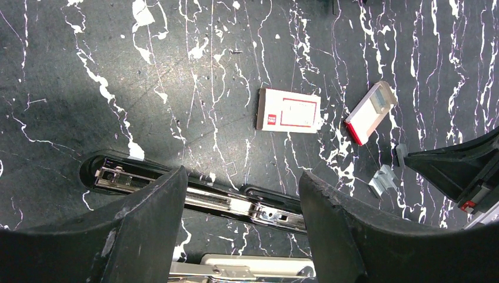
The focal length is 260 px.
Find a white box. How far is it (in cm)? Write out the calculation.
Location: (288, 109)
Opposite edges: (288, 132), (291, 92)
Apparent size = sqrt((291 - 288)**2 + (132 - 92)**2) = 40 px
Physical size ~ 3.8 cm
Distance = focal length * physical size / apparent size = 260 * 3.8 / 40 = 24.7 cm
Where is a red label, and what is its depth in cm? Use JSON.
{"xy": [272, 117], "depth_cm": 24.2}
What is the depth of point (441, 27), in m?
0.37
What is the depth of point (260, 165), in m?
0.26
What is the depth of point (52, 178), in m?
0.18
